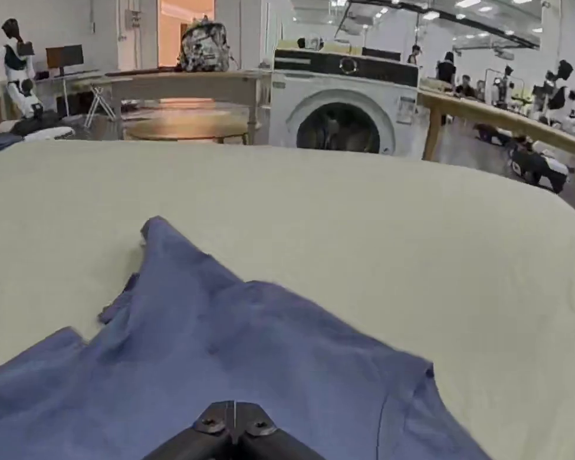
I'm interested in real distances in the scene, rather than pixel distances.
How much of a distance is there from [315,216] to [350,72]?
3.136 feet

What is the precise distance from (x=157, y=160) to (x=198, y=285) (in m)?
0.500

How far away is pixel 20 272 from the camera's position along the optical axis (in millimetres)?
304

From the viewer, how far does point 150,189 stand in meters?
0.545

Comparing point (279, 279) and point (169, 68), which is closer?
point (279, 279)

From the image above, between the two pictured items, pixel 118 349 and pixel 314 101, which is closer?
pixel 118 349

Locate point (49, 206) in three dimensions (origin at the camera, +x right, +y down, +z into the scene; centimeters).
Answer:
(-39.1, -4.8, 46.0)

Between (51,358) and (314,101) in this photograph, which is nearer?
(51,358)

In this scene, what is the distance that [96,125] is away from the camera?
4.048 metres

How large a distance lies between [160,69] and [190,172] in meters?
1.360

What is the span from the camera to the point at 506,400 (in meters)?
0.227

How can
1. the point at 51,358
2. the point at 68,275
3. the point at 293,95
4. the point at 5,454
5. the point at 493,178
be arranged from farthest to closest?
the point at 293,95, the point at 493,178, the point at 68,275, the point at 51,358, the point at 5,454

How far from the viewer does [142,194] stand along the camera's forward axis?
526 mm

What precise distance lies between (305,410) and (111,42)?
6481mm

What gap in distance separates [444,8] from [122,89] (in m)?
8.205

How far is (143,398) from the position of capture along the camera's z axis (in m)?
0.203

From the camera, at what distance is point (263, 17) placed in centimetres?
552.9

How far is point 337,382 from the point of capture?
0.735ft

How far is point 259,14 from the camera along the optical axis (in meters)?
5.297

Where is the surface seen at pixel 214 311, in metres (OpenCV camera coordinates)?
(-0.063, 0.072, 0.283)

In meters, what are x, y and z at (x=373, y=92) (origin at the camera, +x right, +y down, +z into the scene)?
(0.348, -0.541, 1.245)

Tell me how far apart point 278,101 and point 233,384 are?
1.247 meters

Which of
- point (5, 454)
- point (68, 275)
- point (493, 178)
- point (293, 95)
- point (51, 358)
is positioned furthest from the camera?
point (293, 95)
